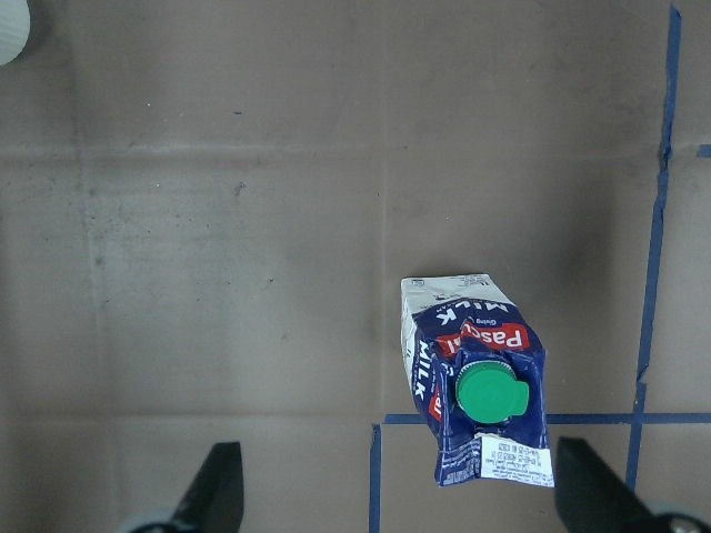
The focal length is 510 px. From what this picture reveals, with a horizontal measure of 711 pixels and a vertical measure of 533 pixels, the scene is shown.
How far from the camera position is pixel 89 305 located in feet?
1.494

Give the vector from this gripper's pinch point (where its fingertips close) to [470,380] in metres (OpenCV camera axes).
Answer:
(0.045, 0.001, 0.107)

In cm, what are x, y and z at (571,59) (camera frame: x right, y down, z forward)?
(17.2, -16.7, 42.0)

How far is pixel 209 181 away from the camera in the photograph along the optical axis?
17.20 inches

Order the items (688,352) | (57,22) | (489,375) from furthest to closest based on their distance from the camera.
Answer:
1. (688,352)
2. (57,22)
3. (489,375)

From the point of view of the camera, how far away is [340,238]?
1.462 ft

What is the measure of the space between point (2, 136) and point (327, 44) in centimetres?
28.3

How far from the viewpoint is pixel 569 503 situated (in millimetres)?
137

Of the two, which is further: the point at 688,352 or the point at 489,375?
the point at 688,352

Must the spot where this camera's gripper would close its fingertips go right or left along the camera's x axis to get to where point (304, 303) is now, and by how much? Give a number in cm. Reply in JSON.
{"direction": "left", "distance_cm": 6.2}

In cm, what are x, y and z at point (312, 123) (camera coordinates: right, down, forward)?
(-4.1, -11.6, 42.9)

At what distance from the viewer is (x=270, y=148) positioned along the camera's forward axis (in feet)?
1.418

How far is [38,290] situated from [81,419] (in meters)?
0.126

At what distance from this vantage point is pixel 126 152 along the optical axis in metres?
0.432

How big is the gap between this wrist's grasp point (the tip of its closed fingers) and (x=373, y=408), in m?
0.322

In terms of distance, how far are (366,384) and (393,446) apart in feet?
0.219

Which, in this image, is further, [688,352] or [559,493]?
[688,352]

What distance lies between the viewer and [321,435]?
478mm

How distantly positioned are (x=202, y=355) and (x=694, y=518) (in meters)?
0.489

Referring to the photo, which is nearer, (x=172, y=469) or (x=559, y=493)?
(x=559, y=493)

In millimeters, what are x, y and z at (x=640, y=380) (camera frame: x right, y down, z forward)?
(255, 108, 469)

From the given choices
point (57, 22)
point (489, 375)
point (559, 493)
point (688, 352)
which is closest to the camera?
point (559, 493)

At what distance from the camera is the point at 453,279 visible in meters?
0.442

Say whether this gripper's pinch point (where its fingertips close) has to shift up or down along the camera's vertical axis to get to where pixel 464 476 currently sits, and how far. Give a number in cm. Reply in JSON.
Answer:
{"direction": "down", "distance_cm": 5.7}

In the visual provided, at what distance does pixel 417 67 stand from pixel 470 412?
283mm

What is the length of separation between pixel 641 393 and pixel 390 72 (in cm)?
36.6

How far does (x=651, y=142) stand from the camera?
432 millimetres
